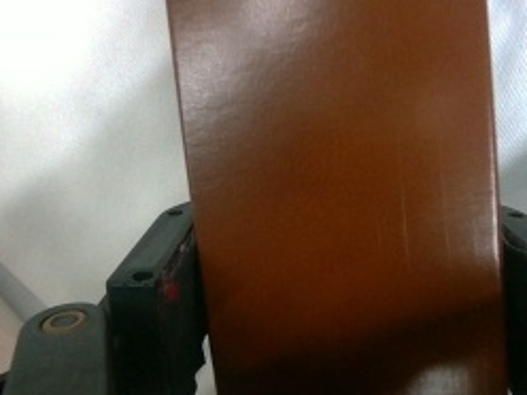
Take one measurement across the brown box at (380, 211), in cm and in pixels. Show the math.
Physical span ≈ 4.6 cm
Edges: (196, 223), (495, 204)
Apparent span = sqrt((495 - 196)^2 + (223 - 204)^2) = 300 px
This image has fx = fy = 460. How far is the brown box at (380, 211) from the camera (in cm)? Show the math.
Distance = focal length * physical span / apparent span = 460 * 4.6 / 300 = 7.1 cm
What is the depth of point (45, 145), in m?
0.141
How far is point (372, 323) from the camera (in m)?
0.073
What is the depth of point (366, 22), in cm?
6.7
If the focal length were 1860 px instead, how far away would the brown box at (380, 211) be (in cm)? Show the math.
Distance = focal length * physical span / apparent span = 1860 * 4.6 / 300 = 28.5 cm
